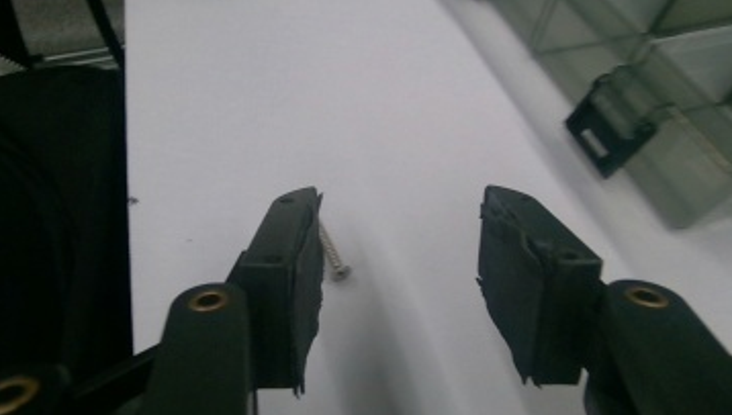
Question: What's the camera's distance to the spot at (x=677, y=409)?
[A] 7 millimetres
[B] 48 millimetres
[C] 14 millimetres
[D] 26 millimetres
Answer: B

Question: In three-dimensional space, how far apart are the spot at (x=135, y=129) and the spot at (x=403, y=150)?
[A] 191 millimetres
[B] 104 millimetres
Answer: B

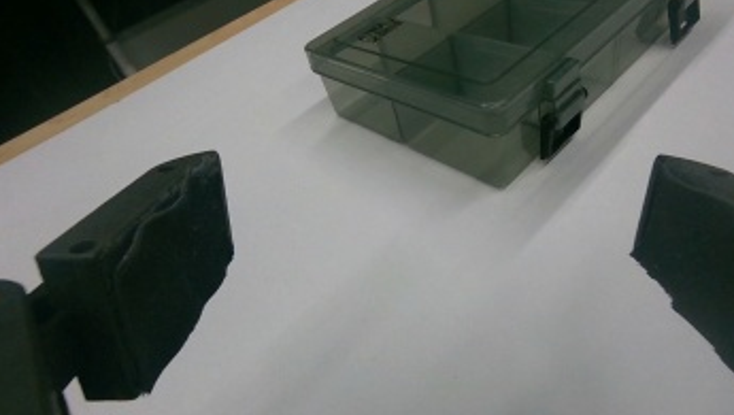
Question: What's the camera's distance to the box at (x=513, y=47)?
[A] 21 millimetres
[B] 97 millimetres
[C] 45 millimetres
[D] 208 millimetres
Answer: D

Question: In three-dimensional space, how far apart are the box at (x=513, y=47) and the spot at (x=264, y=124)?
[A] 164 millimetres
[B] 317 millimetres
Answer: A

